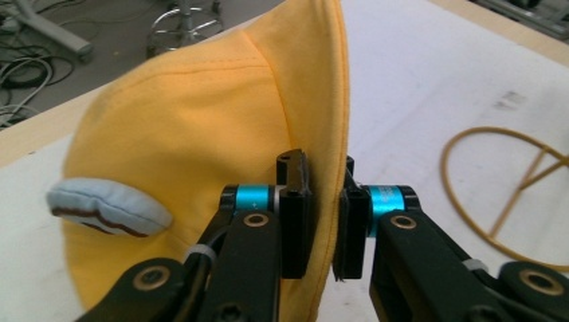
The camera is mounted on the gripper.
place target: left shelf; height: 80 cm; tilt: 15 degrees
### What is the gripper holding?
The edge of the yellow hat is between the gripper's fingers.

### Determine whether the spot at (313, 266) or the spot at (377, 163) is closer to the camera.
The spot at (313, 266).

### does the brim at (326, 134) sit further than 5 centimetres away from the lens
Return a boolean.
True

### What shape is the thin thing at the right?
A rounded loop

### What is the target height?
80 cm

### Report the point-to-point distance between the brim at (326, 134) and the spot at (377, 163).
About 21.9 centimetres.

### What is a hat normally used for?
Covering the head

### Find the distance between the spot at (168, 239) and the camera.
About 17.4 centimetres.

